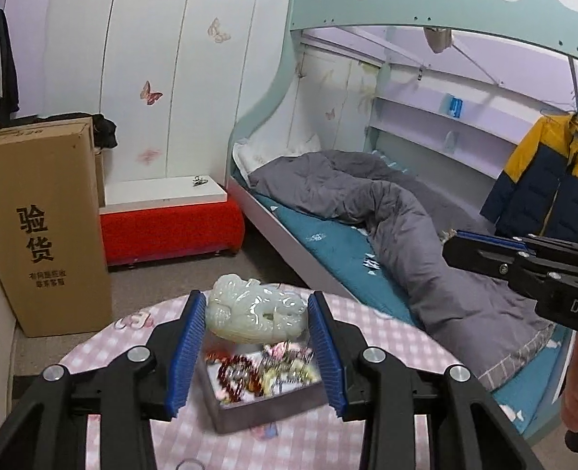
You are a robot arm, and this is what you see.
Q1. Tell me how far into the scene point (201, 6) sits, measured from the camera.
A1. 1.17 meters.

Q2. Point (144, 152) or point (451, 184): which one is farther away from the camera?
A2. Point (451, 184).

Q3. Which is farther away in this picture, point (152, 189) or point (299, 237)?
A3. Point (152, 189).

